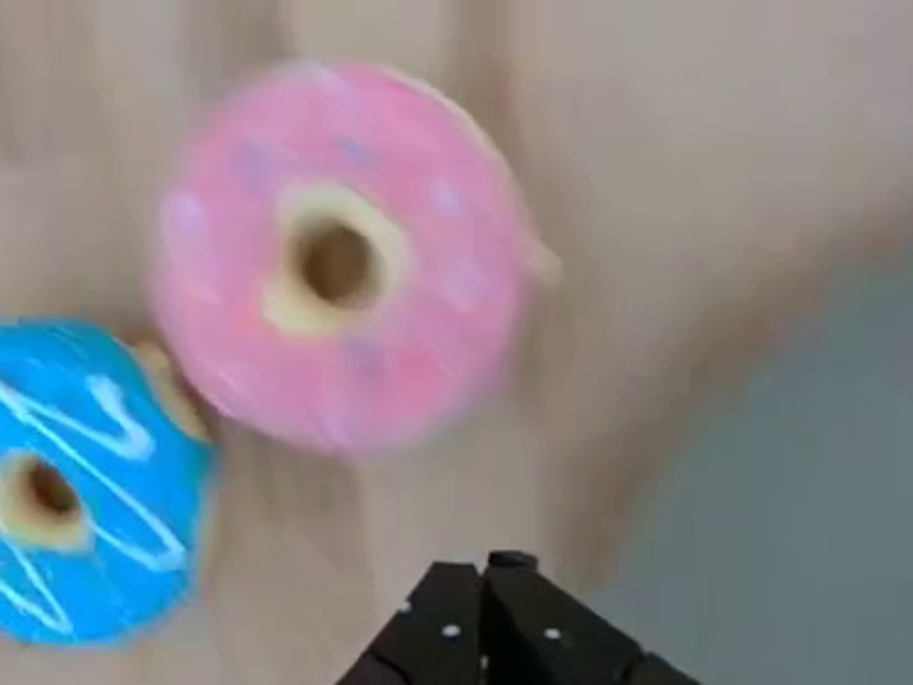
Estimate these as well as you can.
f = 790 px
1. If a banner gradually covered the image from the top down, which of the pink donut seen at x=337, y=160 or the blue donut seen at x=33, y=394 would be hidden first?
the pink donut
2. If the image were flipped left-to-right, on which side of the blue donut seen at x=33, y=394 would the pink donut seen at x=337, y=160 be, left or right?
left
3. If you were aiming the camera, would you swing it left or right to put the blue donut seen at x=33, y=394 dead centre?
left
